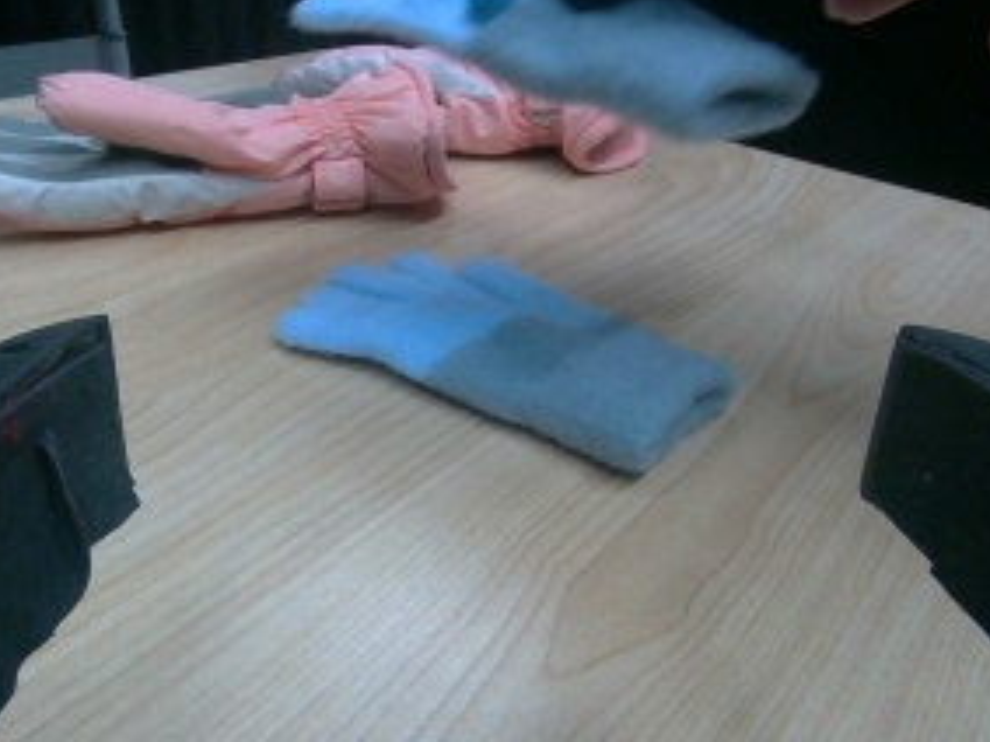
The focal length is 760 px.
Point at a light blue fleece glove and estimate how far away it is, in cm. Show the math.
Position in the image: (470, 327)
Endpoints: (332, 279), (705, 420)
Size in the image = √((705 - 332)² + (420 - 279)²) = 399 px
Physical size ≈ 12.8 cm
Depth = focal length × physical size / size in the image = 760 × 12.8 / 399 = 24.4 cm
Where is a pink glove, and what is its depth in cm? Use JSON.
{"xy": [501, 120], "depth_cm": 39.2}
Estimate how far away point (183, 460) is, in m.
0.20
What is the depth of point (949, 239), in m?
0.34
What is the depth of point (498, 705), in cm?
14.1
